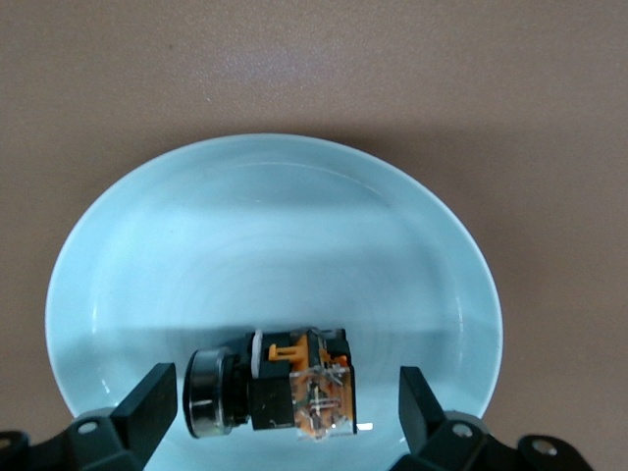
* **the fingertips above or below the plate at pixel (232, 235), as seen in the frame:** Below.
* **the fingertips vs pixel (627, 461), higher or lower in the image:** Higher.
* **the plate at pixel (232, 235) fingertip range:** 6.5 cm.
